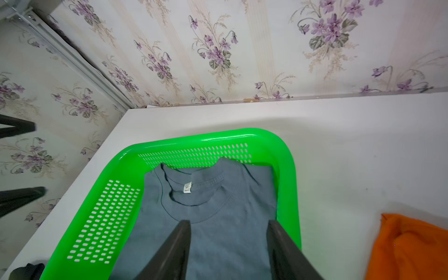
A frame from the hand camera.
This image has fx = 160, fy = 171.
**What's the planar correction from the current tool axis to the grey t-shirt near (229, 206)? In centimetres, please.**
0.5 right and 11.8 down

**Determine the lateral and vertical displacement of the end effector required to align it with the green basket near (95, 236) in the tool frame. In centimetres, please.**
24.1 left and 19.0 down

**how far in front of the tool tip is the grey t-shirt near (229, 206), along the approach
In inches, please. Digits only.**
4.8

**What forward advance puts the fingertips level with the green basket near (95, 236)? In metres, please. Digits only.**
0.119

